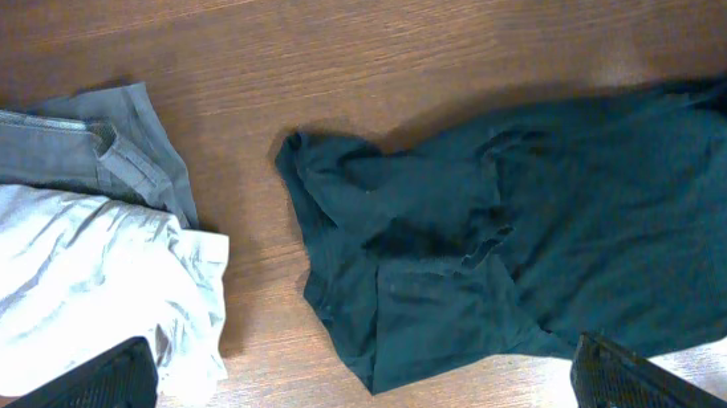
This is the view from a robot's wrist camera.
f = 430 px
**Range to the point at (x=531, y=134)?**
roughly 0.405 m

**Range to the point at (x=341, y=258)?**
roughly 0.405 m

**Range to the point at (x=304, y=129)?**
roughly 0.421 m

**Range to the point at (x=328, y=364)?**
roughly 0.422 m

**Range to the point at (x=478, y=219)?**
roughly 0.409 m

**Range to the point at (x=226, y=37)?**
roughly 0.424 m

